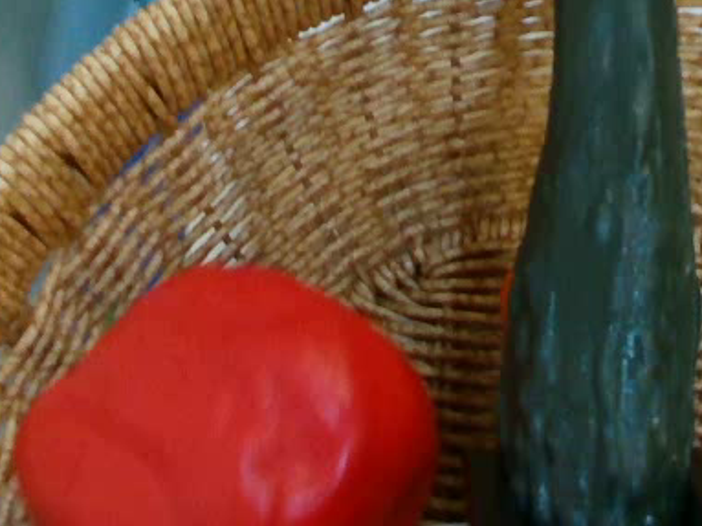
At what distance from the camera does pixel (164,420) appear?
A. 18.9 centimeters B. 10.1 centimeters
A. 18.9 centimeters
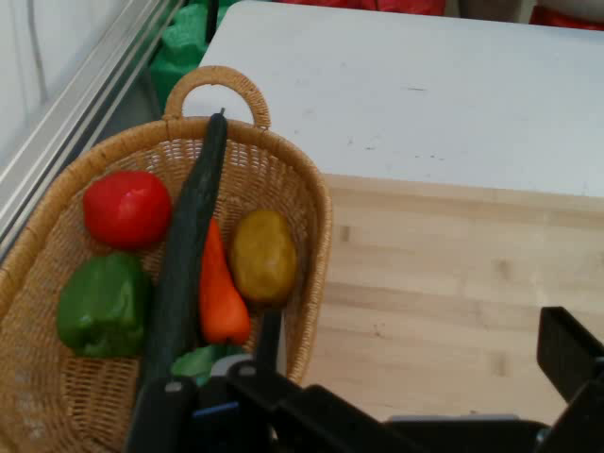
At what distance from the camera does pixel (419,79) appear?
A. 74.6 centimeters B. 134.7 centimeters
A. 74.6 centimeters
